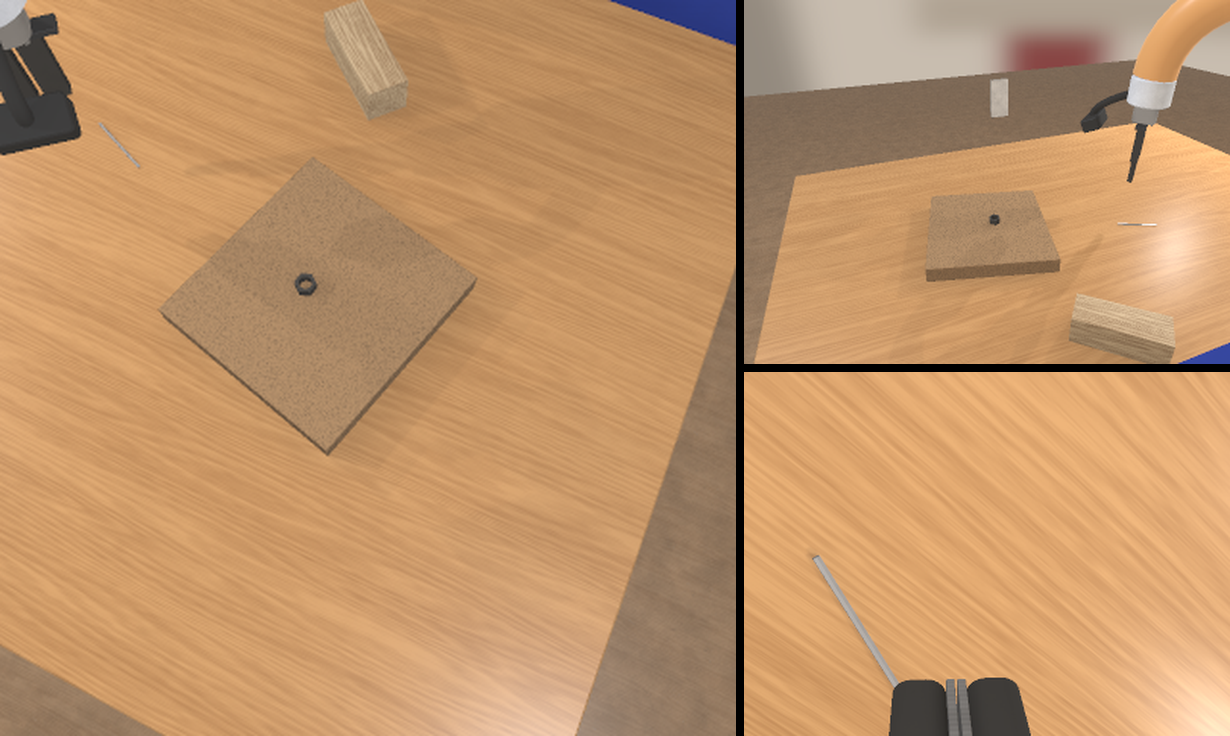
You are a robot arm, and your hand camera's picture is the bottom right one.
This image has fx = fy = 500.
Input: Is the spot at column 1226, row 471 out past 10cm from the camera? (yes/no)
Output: Yes.
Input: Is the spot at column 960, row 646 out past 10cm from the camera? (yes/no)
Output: Yes.
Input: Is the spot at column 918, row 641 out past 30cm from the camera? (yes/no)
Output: No.
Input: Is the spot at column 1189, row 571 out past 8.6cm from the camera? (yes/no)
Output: Yes.
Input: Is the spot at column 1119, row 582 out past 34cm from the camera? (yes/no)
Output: No.
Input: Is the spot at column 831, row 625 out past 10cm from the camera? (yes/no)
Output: Yes.
